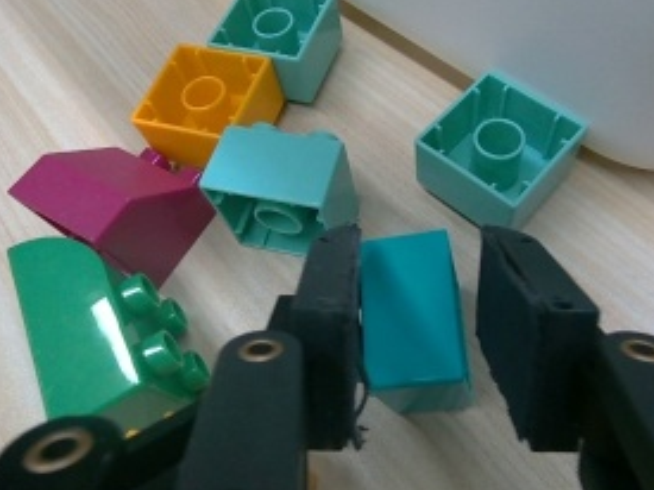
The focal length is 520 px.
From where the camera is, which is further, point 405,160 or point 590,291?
point 405,160

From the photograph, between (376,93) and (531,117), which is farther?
(376,93)

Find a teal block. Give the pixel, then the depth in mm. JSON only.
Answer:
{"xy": [412, 310], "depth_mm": 91}

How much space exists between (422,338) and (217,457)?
0.045m

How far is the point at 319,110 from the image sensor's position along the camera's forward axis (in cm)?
16.9

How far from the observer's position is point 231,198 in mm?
136

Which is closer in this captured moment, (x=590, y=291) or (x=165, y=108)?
(x=590, y=291)

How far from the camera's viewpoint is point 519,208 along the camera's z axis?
119mm

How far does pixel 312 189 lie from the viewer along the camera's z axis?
0.390 feet

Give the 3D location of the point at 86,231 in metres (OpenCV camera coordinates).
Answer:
(-0.055, -0.003, 0.125)

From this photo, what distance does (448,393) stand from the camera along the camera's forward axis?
0.294ft

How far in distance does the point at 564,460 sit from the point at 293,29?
14.1cm

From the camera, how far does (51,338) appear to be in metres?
0.113

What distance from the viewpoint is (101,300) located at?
115 mm

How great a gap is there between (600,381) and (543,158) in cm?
8.9

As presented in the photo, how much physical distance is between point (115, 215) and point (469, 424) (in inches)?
3.80

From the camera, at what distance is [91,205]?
128mm

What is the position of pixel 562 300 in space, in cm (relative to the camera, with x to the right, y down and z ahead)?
(3.4, 0.8, 7.1)
